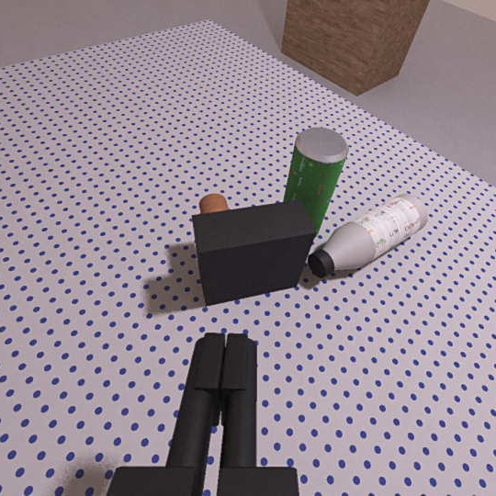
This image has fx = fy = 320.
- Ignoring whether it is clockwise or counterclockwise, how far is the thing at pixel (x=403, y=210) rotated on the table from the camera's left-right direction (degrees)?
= 33
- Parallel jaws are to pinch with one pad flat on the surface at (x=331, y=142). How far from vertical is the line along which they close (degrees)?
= 0
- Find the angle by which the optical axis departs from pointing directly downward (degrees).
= 36
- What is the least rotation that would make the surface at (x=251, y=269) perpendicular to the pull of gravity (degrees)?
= 90
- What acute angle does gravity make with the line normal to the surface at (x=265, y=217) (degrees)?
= 0
